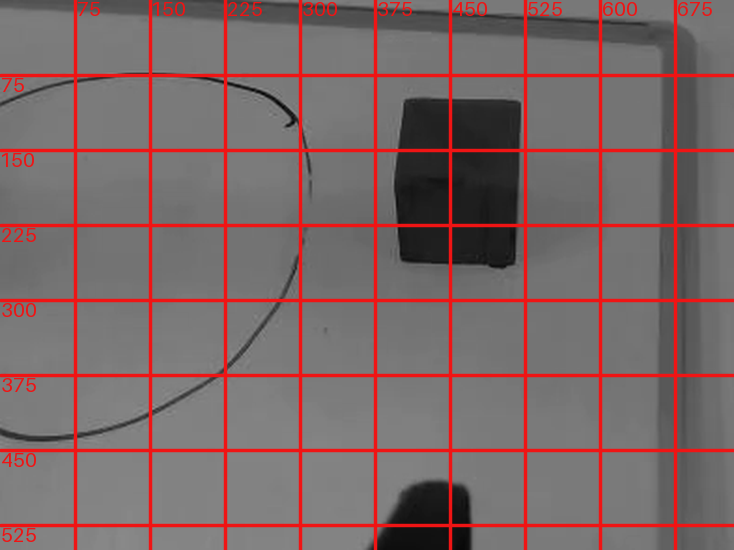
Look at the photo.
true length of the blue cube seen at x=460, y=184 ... 7 cm.
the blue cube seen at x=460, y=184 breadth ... 5 cm.
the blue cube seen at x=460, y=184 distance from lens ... 45 cm.
